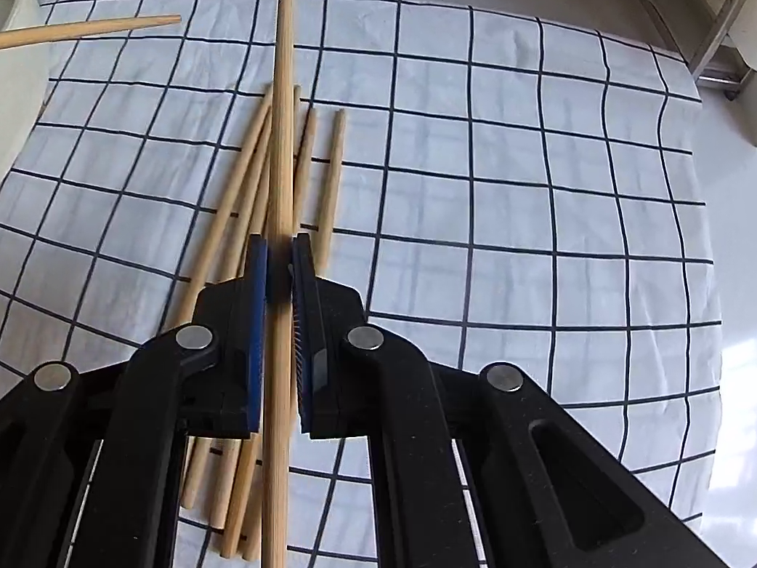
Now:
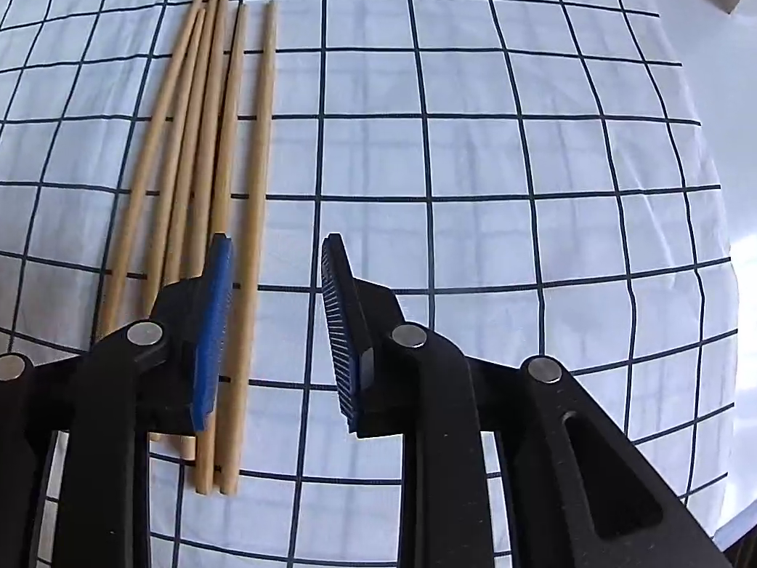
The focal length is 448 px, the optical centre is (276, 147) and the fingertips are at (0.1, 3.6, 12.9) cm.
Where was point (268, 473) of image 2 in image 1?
[289, 545]
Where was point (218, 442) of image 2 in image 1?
[248, 514]
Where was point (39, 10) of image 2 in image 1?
[104, 68]
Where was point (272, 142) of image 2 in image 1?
[330, 255]
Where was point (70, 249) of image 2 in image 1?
[122, 324]
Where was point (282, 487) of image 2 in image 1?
[298, 558]
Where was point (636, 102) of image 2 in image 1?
[659, 241]
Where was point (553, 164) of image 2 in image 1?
[577, 300]
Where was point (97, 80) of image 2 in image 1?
[162, 159]
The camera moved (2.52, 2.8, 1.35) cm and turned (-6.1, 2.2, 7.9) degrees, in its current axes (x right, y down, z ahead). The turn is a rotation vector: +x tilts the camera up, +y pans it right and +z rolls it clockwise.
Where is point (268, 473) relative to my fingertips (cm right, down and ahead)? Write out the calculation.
Match in image 1: (289, 545)
Lens distortion: too large to triangulate
Estimated depth ≈ 14.0 cm
Right of the camera ≈ -0.3 cm
Down from the camera ≈ 12.6 cm
Offset = (right, down, depth) − fingertips = (-0.3, 12.6, 14.0) − (0.1, 3.6, 12.9) = (-0.4, 9.0, 1.1) cm
If I closed now, would that point be between the fingertips? no
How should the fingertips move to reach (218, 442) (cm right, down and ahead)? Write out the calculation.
Match in image 1: (248, 514)
Lens distortion: too large to triangulate
Estimated depth ≈ 14.6 cm
Right of the camera ≈ -2.3 cm
Down from the camera ≈ 11.5 cm
Offset = (right, down, depth) − fingertips = (-2.3, 11.5, 14.6) − (0.1, 3.6, 12.9) = (-2.4, 7.9, 1.7) cm
If I closed now, would that point be between the fingertips? no
